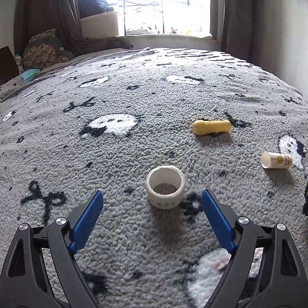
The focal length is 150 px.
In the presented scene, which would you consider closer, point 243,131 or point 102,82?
point 243,131

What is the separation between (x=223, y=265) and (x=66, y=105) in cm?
39.5

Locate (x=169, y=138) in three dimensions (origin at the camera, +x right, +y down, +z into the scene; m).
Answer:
(0.020, -0.020, 0.189)

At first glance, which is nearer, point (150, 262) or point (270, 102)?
point (150, 262)

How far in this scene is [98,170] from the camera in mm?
161

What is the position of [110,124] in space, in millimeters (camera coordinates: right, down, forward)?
(-68, -46, 218)

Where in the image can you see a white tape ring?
(165,187)

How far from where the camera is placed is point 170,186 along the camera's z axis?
0.458 ft

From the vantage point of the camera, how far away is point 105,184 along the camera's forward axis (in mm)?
147

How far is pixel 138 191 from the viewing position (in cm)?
14.2

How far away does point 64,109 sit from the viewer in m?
0.274

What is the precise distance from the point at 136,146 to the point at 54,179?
0.385 ft

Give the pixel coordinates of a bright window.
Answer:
(165, 17)

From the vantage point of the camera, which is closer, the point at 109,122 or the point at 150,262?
the point at 150,262

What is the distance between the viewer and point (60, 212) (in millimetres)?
122

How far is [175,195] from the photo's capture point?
0.112 metres

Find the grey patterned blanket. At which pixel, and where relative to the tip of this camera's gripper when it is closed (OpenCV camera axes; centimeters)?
[129, 237], offset (-2.0, 3.7, -2.2)

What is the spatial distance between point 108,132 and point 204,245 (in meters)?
0.185

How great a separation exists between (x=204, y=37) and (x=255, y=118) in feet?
4.742

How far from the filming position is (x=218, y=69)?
42.2cm
